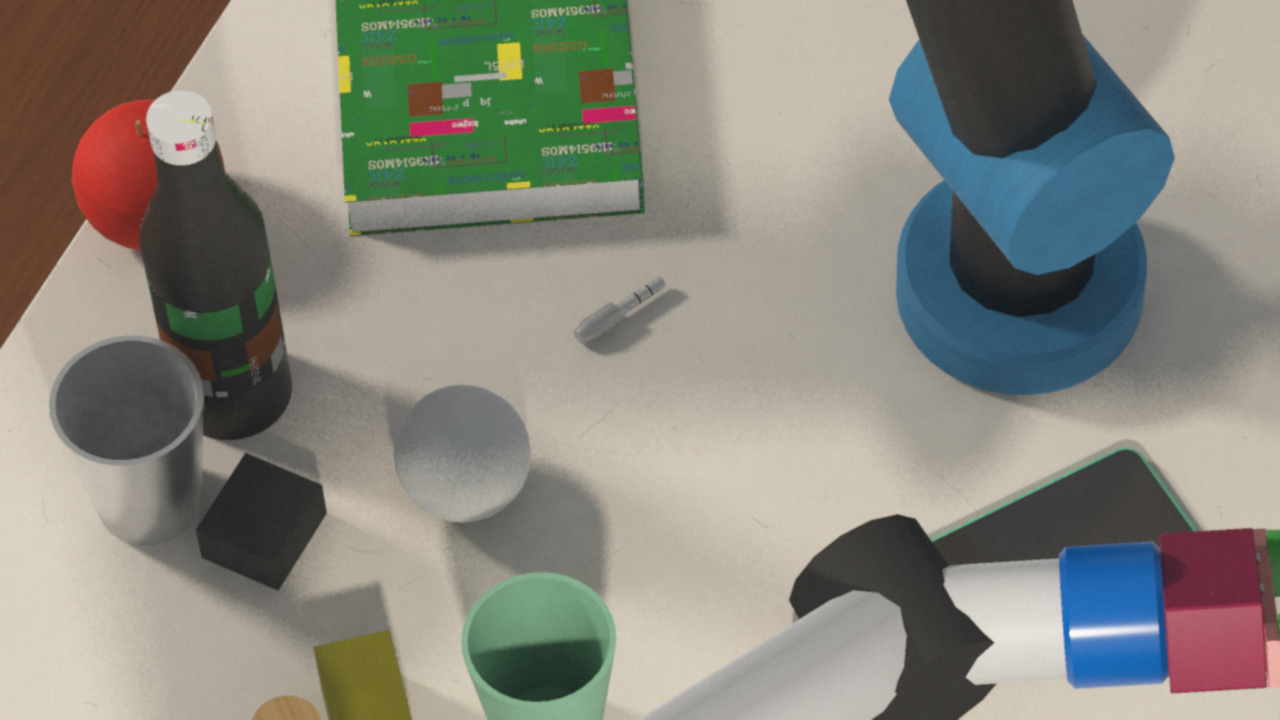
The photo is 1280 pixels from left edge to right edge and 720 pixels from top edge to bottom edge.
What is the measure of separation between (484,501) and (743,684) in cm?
38.5

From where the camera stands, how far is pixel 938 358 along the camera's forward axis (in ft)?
7.461

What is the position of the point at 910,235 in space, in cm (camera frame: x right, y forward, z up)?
(13.5, 228.7, 6.2)

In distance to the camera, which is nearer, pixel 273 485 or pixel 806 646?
pixel 806 646

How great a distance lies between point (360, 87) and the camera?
2.353 m

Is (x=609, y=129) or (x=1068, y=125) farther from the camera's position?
(x=609, y=129)

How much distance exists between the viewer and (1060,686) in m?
2.185

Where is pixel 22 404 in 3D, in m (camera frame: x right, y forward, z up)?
(-0.308, 2.291, -0.022)

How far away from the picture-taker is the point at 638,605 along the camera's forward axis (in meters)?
2.217

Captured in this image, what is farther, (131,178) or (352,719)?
(131,178)

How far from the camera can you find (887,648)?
190.2 cm

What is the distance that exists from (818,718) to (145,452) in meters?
0.521

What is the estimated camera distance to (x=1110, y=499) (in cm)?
223.1

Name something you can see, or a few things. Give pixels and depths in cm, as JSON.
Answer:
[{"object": "plug", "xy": [614, 313], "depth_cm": 229.6}, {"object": "ball", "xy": [462, 453], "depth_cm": 219.4}]

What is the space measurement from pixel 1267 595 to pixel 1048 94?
29.3 cm

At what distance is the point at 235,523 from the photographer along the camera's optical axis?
7.276ft

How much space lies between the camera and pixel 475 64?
92.86 inches

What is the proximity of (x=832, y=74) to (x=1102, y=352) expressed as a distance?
0.230 m
